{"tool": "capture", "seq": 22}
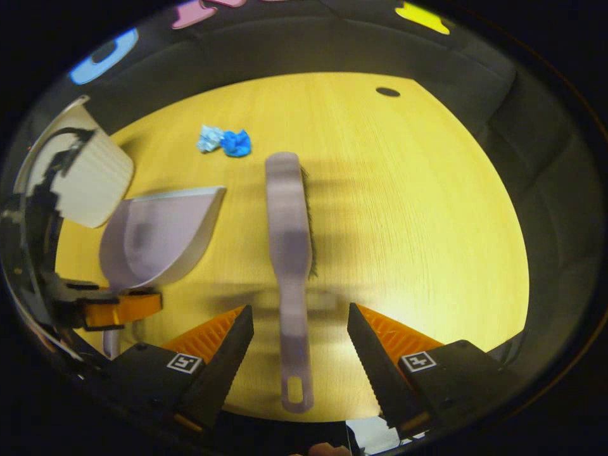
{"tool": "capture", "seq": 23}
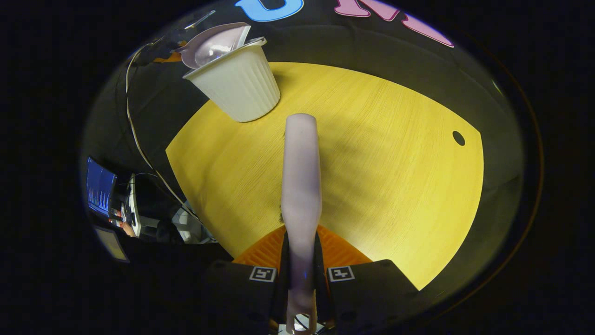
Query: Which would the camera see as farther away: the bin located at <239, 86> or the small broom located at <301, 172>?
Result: I'd go with the bin.
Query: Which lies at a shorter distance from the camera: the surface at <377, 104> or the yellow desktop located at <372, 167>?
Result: The yellow desktop located at <372, 167> is closer.
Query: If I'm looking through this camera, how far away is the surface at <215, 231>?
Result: Around 29.0 cm.
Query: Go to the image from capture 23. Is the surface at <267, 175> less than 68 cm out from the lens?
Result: Yes
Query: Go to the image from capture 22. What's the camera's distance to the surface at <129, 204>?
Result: Roughly 24.2 cm.
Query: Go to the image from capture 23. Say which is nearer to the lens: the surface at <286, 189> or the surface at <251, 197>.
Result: It looks like the surface at <286, 189> is nearer.
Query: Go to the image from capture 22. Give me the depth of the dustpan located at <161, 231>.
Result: The depth is 22.9 cm.
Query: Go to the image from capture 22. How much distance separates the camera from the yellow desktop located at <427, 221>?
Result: Somewhere near 21.1 cm.
